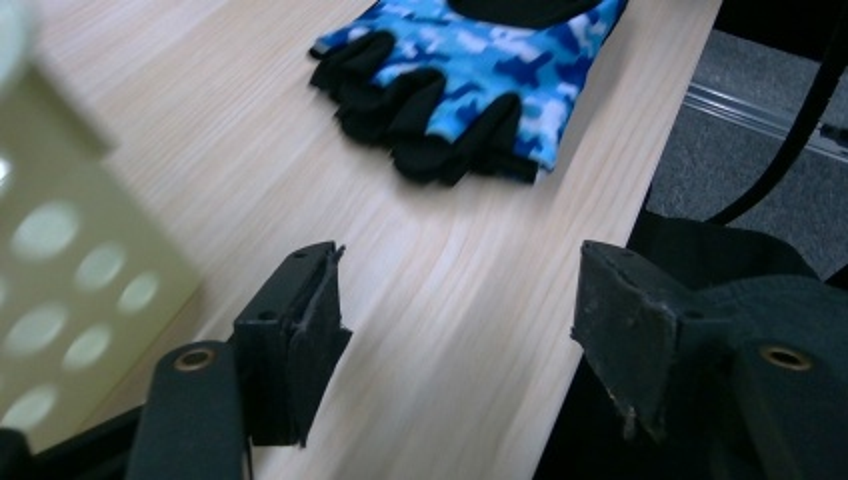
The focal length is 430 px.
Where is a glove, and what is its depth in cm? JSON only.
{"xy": [451, 75], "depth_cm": 14.0}
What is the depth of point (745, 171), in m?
1.095
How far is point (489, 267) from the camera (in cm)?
13.3
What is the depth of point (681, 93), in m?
0.177
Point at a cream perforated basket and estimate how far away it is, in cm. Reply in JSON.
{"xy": [99, 283], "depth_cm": 9.1}
